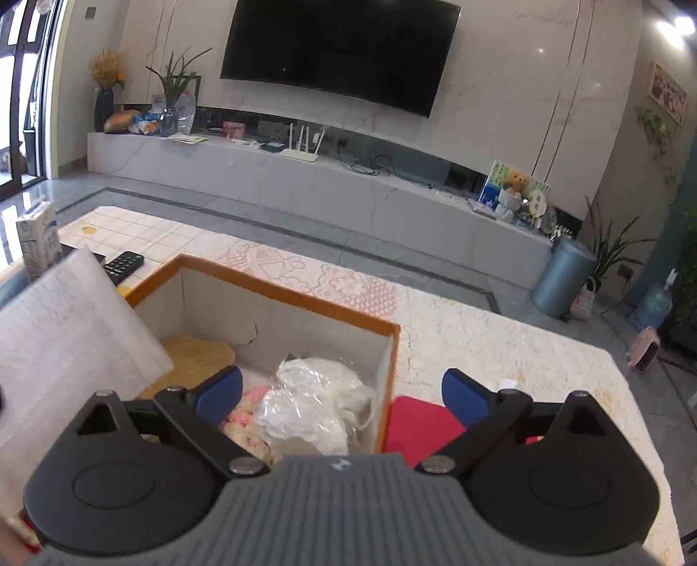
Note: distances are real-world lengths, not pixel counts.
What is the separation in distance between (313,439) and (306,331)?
4.41 inches

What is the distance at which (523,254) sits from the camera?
5.126 ft

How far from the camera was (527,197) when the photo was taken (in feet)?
5.135

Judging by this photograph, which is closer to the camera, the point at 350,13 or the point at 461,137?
the point at 350,13

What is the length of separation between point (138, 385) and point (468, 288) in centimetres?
151.8

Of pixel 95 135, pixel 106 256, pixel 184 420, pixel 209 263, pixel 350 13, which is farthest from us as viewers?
pixel 95 135

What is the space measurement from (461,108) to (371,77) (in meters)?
0.501

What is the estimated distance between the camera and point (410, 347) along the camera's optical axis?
419 mm

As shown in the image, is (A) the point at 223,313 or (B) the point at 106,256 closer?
(A) the point at 223,313

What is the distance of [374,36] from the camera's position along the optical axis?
1.234 m

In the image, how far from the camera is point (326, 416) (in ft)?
0.672

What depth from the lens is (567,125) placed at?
134.4 centimetres

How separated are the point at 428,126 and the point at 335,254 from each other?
870 millimetres

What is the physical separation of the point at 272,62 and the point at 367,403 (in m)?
1.767

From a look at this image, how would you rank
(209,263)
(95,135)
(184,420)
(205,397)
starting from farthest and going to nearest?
(95,135)
(209,263)
(205,397)
(184,420)

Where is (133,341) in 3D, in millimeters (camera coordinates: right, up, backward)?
(-116, -26, -151)

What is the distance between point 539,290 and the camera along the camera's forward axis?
5.012 ft

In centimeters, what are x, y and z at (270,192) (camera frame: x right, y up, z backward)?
(-38.8, 53.4, -163.0)

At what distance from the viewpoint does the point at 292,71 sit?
1.393 metres

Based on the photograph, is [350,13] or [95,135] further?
[95,135]

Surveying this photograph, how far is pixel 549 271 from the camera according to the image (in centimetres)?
147.6

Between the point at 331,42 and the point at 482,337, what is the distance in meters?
1.581

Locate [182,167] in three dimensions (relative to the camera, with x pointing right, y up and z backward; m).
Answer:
(-0.931, 0.728, -1.614)
